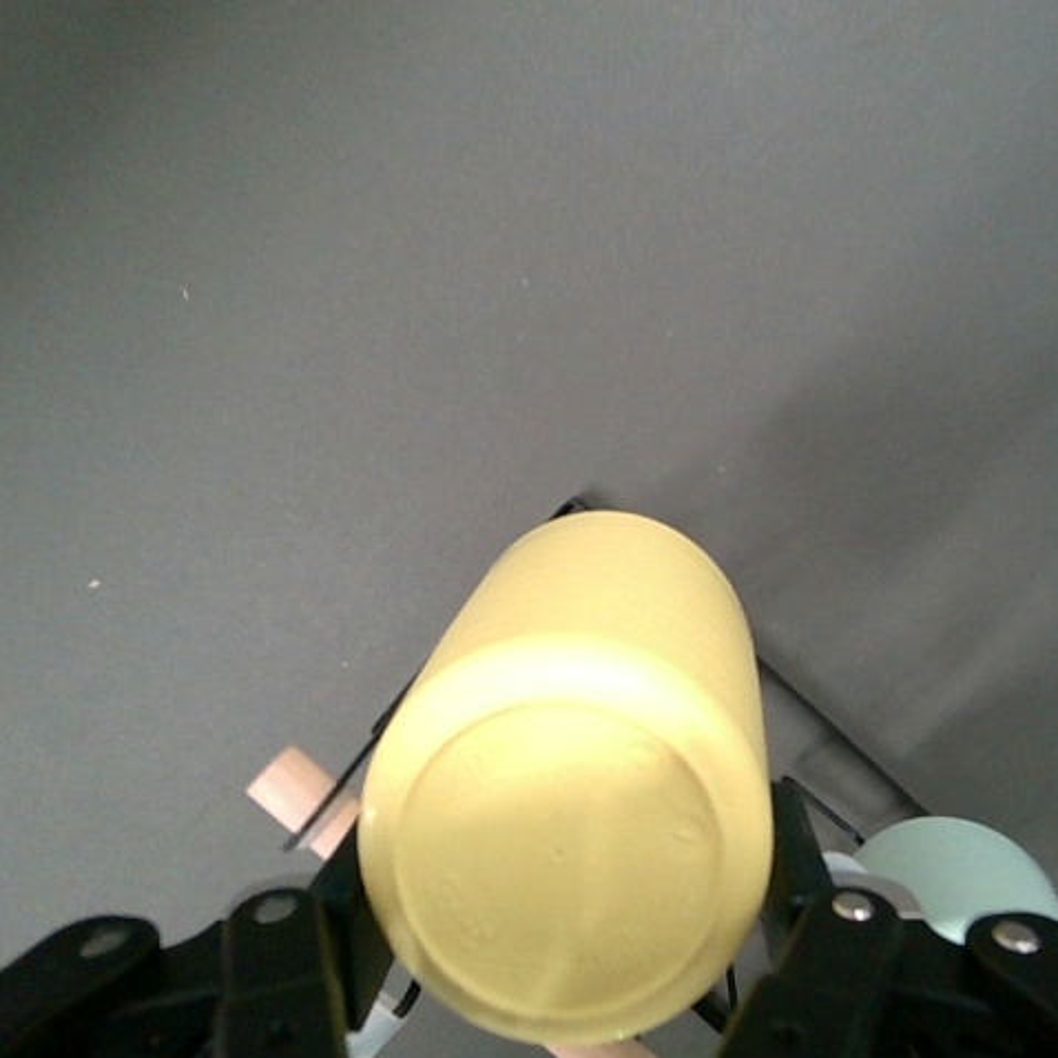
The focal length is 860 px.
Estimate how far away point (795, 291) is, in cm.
33.5
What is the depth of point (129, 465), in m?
0.348
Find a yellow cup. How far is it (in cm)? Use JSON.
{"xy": [567, 820], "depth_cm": 11.7}
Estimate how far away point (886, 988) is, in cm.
9.7
